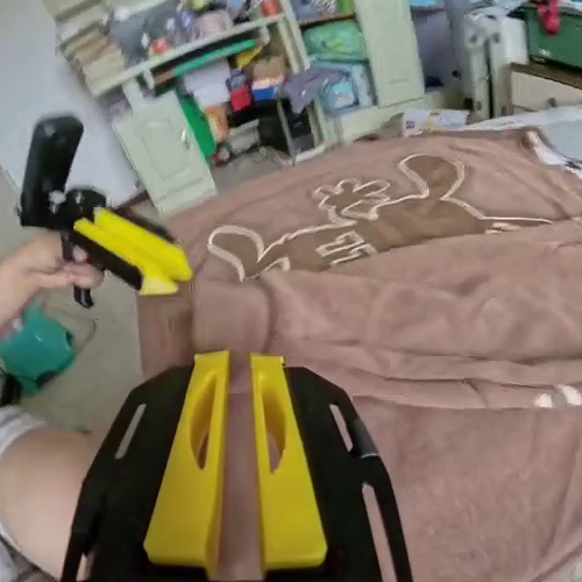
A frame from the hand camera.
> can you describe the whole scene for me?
a brown blanket with a cartoon-like design outlined in a pale colour is spread across a bed. a black and yellow gripper points at it from the bottom of the view, and a person's hand holds a similar device on the left. behind the bed there are pale shelves and cupboards crammed with bags, boxes and other stuff.
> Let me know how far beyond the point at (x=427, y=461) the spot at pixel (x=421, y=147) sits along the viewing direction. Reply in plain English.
My estimate is 43.2 cm.
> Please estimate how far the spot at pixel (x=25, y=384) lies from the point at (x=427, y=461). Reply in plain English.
Straight line: 194.7 cm.
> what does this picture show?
a bed covered with a brown blanket in a cluttered room, with a black and yellow gripper in front and a hand holding another one on the left.
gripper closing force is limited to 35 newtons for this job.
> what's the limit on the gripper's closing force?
35 newtons
